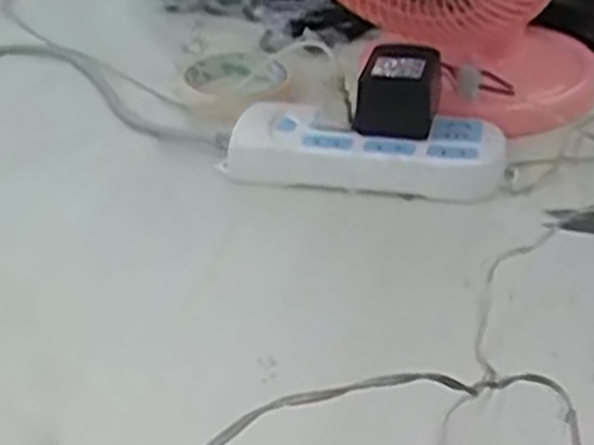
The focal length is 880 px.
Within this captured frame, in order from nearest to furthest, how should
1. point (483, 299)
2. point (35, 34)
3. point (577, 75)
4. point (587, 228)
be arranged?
point (483, 299) < point (587, 228) < point (577, 75) < point (35, 34)

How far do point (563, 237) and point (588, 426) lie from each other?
5.18 inches

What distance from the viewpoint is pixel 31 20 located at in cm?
87.1

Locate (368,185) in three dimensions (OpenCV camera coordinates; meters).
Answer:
(0.048, -0.025, 0.587)

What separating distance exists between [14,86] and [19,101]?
1.9cm

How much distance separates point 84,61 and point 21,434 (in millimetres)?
440

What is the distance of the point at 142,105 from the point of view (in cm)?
70.3

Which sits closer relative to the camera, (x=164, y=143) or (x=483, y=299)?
(x=483, y=299)

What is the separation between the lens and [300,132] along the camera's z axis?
60.9 cm

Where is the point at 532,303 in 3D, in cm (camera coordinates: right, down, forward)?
(12.8, 4.4, 47.5)

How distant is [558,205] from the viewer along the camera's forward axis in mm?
564

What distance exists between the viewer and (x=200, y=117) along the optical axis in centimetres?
68.4

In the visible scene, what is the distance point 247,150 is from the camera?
59.7cm

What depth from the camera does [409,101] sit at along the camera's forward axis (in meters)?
0.581

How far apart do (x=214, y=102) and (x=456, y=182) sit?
0.726 feet

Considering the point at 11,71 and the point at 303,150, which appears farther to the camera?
the point at 11,71

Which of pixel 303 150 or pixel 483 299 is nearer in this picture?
pixel 483 299

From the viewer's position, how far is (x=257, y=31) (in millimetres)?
811

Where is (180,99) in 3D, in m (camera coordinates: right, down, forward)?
(-0.091, -0.097, 0.703)

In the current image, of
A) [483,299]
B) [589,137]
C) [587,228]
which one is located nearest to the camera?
[483,299]

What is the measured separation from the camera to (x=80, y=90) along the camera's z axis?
0.725 meters

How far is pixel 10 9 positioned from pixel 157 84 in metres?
0.263

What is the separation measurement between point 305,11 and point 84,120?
0.266 meters
